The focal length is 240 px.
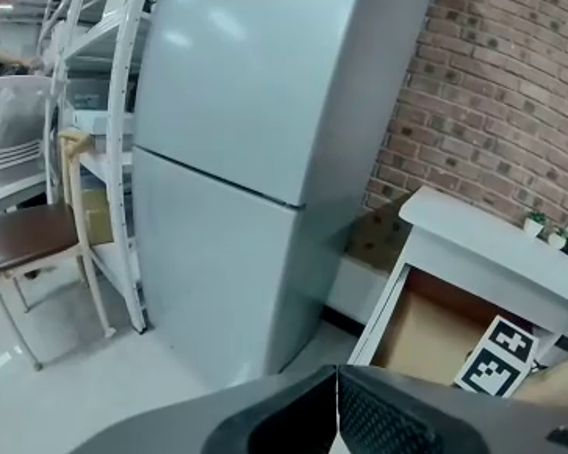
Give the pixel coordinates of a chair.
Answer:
(27, 246)

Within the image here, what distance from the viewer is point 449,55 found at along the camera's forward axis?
60.2 centimetres

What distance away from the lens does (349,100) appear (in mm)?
373

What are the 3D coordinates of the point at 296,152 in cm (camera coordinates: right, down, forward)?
(1.6, -10.7, 33.9)

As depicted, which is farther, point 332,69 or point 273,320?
point 273,320

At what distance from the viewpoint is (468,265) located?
0.28 m

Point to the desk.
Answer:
(509, 249)

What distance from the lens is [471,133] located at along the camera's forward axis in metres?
0.62

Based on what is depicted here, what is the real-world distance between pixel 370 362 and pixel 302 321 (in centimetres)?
35.4

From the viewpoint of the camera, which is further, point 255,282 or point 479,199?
point 479,199

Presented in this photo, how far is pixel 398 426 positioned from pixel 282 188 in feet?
1.11

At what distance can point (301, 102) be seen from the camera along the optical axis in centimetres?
31.7

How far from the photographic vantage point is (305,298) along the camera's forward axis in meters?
0.62

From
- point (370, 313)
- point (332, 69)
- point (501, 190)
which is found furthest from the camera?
point (370, 313)

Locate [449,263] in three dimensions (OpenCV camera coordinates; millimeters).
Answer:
(249, 52, 299)

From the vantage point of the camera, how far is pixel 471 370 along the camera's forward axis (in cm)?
18.5

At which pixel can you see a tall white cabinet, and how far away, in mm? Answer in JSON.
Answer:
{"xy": [274, 60], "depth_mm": 322}

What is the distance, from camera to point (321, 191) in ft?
1.41

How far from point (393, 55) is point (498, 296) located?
0.57m

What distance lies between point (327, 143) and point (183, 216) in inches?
13.23
